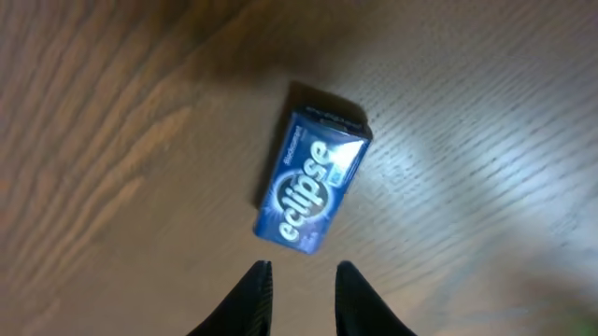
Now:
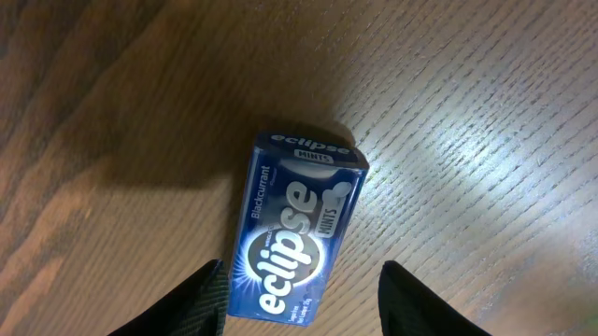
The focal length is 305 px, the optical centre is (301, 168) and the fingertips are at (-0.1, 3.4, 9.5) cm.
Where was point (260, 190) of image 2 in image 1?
[292, 142]
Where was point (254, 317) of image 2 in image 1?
[273, 240]
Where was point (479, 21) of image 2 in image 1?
[474, 42]
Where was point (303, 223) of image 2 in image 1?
[319, 172]
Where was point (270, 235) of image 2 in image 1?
[294, 177]
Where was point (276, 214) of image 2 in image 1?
[301, 162]
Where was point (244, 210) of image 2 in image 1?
[279, 155]
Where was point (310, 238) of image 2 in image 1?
[323, 185]
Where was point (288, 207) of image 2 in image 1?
[310, 158]
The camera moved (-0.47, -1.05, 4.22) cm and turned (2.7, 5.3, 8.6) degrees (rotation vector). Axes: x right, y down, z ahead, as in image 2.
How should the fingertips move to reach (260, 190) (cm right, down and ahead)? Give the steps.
Match in image 1: (292, 142)
Lens distortion: small
Without the rotation = (292, 142) rotated by (-2.7, -5.3, -8.6) degrees = (261, 160)
Disparity in y = 160 − 190 = -30 px
Pixels from centre = 160 − 168 = -8 px
Depth = (focal length × move down − pixels from centre × move ahead) ÷ disparity = (305 × (-1.05) − (-8) × 4.22) ÷ (-30) = (-320.25 − (-33.76)) ÷ (-30) = -286.49 ÷ (-30) = 9.5 cm
Right of the camera = (x − centre x) × depth ÷ focal length = (260 − 301) × 9.5 ÷ 305 = -1.3 cm
Down from the camera = (y − centre y) × depth ÷ focal length = (190 − 168) × 9.5 ÷ 305 = 0.7 cm
From the fingertips = (right, down, depth) − fingertips = (-1.3, 0.7, 9.5) − (-0.1, 3.4, 9.5) = (-1.2, -2.7, 0.0) cm
Is that point where the fingertips would close? no
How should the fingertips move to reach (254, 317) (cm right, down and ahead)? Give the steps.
Match in image 1: (273, 240)
Lens distortion: small
Without the rotation = (273, 240) rotated by (-2.7, -5.3, -8.6) degrees = (256, 262)
Disparity in y = 262 − 317 = -55 px
Pixels from centre = 262 − 168 = 94 px
Depth = (focal length × move down − pixels from centre × move ahead) ÷ disparity = (305 × (-1.05) − 94 × 4.22) ÷ (-55) = (-320.25 − 396.68) ÷ (-55) = -716.93 ÷ (-55) = 13.0 cm
Right of the camera = (x − centre x) × depth ÷ focal length = (254 − 301) × 13.0 ÷ 305 = -2.0 cm
Down from the camera = (y − centre y) × depth ÷ focal length = (317 − 168) × 13.0 ÷ 305 = 6.4 cm
From the fingertips = (right, down, depth) − fingertips = (-2.0, 6.4, 13.0) − (-0.1, 3.4, 9.5) = (-1.9, 3.0, 3.5) cm
Is that point where the fingertips would close? no
